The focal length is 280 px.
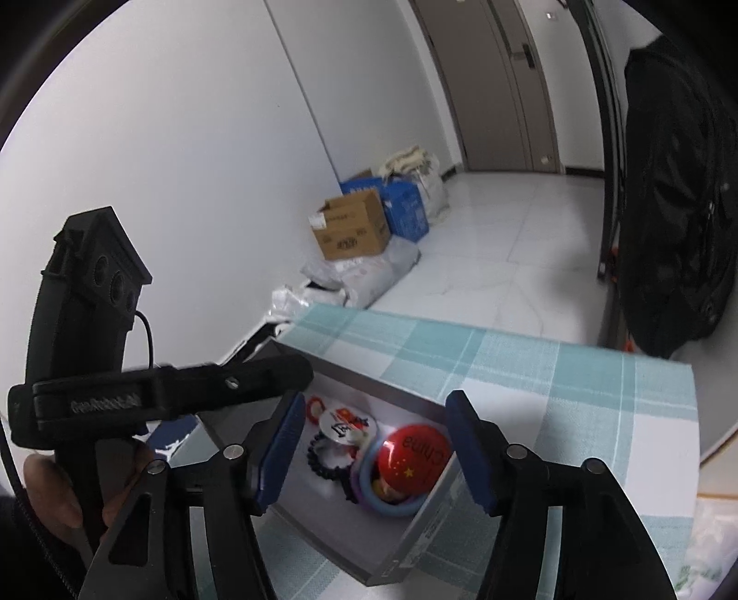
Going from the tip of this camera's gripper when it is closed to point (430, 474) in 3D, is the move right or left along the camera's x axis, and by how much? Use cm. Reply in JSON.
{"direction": "right", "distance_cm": 2.9}

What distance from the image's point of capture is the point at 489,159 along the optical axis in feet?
6.35

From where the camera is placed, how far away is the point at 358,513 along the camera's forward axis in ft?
0.50

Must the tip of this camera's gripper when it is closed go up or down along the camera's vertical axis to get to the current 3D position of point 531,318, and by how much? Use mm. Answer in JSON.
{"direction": "up", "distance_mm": 43}

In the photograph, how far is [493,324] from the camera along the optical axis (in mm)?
811

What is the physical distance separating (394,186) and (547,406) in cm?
125.9

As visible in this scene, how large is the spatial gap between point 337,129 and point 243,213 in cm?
65.6

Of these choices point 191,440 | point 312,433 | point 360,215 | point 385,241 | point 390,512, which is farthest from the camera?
point 385,241

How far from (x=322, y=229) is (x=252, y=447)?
1080mm

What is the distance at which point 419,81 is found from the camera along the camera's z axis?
154.7 cm

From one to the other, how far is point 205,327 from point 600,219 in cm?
184.2

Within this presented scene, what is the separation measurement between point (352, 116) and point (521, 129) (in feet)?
4.45

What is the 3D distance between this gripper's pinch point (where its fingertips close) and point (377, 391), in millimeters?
44

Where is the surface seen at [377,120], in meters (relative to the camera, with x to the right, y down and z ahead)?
(0.005, -1.131, 1.325)

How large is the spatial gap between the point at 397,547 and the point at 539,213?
5.211 feet

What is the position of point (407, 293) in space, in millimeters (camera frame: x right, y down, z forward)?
(117, -100, 1058)

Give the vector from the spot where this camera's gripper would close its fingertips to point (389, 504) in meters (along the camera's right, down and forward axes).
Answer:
(0.007, 0.068, 0.008)

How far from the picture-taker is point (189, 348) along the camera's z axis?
0.84 meters

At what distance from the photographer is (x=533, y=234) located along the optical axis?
1.11 meters

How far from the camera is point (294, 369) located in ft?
0.41

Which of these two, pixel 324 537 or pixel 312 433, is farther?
pixel 312 433

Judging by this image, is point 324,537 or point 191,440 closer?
point 324,537

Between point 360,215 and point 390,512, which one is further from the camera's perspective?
point 360,215

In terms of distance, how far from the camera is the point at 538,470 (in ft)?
0.21

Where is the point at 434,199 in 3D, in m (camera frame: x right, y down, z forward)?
(0.311, -0.644, 1.394)

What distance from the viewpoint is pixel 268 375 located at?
11.6cm

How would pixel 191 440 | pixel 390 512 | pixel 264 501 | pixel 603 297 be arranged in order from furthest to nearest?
pixel 603 297 > pixel 191 440 > pixel 390 512 > pixel 264 501
